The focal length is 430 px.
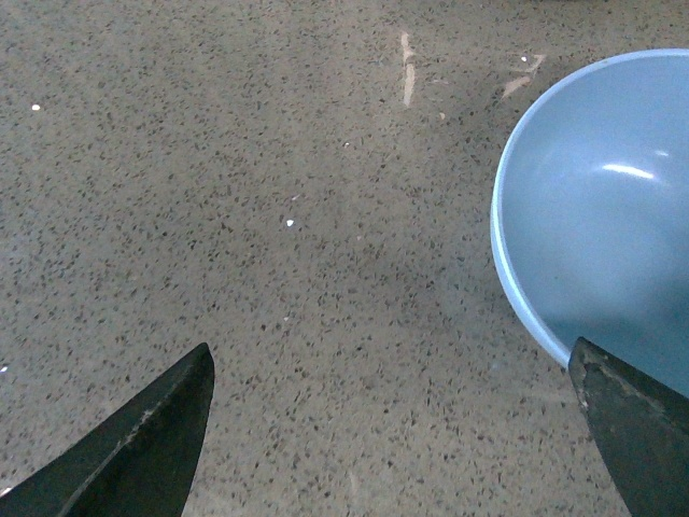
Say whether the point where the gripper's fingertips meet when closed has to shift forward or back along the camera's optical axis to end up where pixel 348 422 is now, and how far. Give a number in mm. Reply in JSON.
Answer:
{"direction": "forward", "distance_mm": 79}

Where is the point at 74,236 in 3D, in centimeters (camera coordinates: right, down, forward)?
(-13.3, -1.4, 21.1)

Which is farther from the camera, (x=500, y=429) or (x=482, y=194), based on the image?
(x=482, y=194)

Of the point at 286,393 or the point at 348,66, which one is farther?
the point at 348,66

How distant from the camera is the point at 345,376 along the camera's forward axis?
0.612 feet

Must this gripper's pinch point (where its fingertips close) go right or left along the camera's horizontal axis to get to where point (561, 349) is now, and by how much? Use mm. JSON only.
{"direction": "right", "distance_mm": 58}

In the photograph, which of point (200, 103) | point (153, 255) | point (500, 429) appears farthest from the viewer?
point (200, 103)

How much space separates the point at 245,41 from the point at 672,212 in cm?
23.4

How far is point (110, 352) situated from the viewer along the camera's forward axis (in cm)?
19.4

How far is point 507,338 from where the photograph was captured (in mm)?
187

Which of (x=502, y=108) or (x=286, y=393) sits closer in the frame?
(x=286, y=393)

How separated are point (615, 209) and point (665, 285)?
40 millimetres

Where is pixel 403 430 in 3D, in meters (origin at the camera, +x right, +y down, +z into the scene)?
(0.025, 0.069, 0.179)

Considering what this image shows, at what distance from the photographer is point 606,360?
0.295 ft

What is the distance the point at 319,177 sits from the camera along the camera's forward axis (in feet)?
0.70

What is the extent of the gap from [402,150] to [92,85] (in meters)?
0.17

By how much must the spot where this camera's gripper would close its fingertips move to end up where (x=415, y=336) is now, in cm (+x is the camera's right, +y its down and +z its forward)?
(2.2, 1.0, 8.8)

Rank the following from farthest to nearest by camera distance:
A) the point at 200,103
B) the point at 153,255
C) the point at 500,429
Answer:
1. the point at 200,103
2. the point at 153,255
3. the point at 500,429

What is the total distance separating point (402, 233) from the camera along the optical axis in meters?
0.20

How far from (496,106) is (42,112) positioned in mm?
243

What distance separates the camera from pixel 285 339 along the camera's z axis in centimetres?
19.2

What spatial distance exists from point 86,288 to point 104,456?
16.4 centimetres

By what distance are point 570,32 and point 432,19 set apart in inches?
2.91

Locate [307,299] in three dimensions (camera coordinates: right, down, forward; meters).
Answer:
(-0.017, 0.016, 0.196)

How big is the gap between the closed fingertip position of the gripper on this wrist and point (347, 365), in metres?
0.09

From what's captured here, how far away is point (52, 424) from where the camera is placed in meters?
0.19

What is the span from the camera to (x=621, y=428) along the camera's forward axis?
0.08 meters
